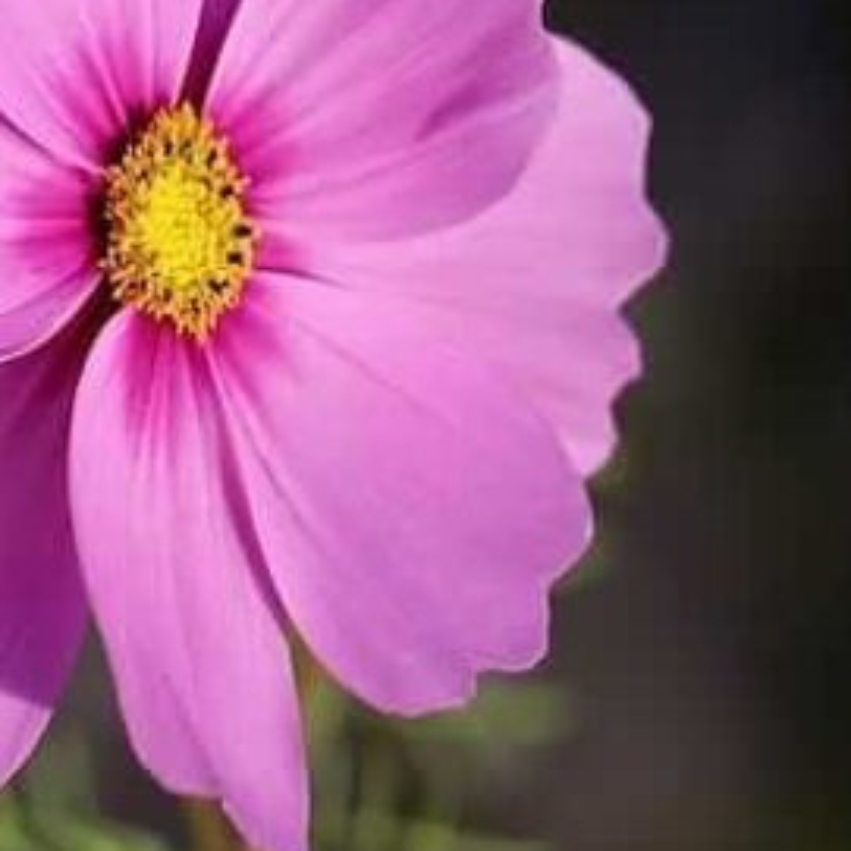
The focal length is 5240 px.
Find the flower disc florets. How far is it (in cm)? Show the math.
Location: (177, 224)
Edges: (171, 108), (183, 334)
Size in pixels = sqrt((183 - 171)**2 + (334 - 108)**2) = 226 px
True size ~ 1.3 cm
Depth = focal length * true size / size in pixels = 5240 * 1.3 / 226 = 30.1 cm
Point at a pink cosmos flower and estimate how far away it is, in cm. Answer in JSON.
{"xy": [199, 233], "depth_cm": 29.0}
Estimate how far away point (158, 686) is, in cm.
27.7
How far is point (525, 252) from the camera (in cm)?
30.2
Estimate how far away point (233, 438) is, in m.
0.291
